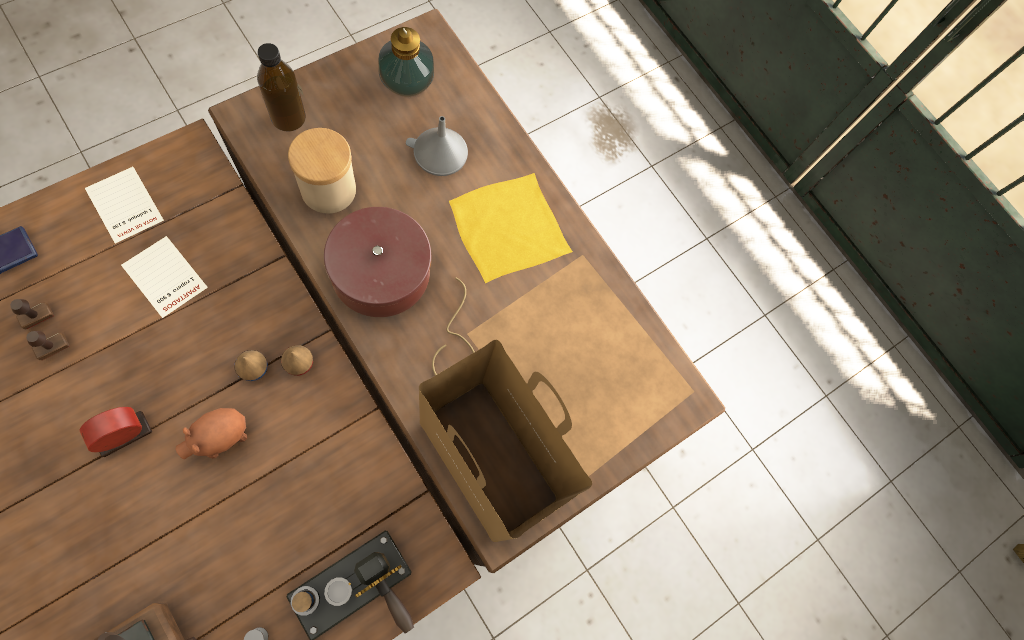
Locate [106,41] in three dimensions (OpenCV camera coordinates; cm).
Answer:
(-140.1, -96.2, 245.8)

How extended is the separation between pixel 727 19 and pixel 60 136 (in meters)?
2.266

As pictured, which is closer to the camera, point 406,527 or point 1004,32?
point 406,527

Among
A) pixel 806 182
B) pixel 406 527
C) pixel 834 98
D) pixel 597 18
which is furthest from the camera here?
pixel 597 18

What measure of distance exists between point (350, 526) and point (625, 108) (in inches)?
74.93

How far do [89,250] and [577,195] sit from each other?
1551mm

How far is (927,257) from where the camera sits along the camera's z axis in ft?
7.346

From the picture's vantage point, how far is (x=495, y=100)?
1581 millimetres

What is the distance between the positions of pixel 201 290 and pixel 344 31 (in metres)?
1.552

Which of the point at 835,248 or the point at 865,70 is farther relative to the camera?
the point at 835,248

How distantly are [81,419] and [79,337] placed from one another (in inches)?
6.19

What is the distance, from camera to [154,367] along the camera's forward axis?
133.4 cm

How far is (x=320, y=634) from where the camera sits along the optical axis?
3.989ft

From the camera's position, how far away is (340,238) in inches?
52.85

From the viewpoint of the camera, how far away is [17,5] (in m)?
2.461

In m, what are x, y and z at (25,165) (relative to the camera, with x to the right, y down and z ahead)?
(-1.562, -0.496, 2.285)

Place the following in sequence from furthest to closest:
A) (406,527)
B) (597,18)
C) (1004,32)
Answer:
(1004,32)
(597,18)
(406,527)

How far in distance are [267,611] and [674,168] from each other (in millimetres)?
1979

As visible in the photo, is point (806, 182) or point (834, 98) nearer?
point (834, 98)

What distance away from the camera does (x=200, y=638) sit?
1.205 meters

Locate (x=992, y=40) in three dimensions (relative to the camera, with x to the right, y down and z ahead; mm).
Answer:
(1988, -1156, 2944)

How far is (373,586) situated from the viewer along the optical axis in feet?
3.955

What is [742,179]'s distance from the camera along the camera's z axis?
258.8 centimetres
